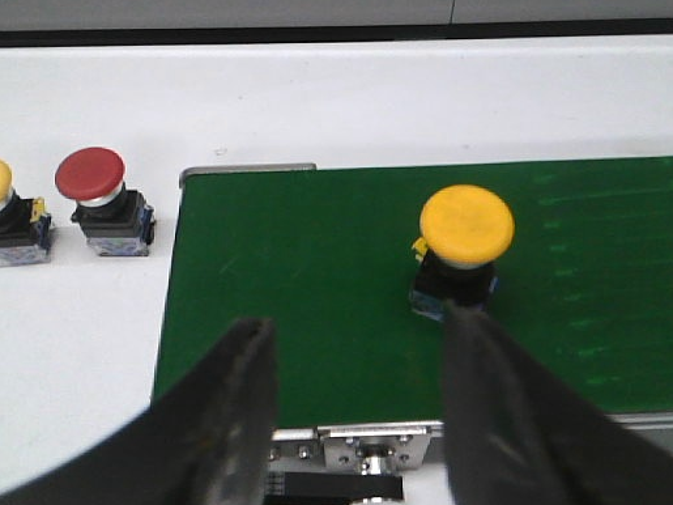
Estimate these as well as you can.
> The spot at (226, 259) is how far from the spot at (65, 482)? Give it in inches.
Approximately 10.9 in.
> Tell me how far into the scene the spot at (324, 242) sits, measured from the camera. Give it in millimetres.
Approximately 347 mm.
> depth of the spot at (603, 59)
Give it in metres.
Approximately 0.505 m.
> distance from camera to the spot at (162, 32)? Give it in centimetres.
Approximately 53.2 cm.
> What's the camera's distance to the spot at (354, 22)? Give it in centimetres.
Approximately 51.9 cm.
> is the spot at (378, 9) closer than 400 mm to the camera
No.
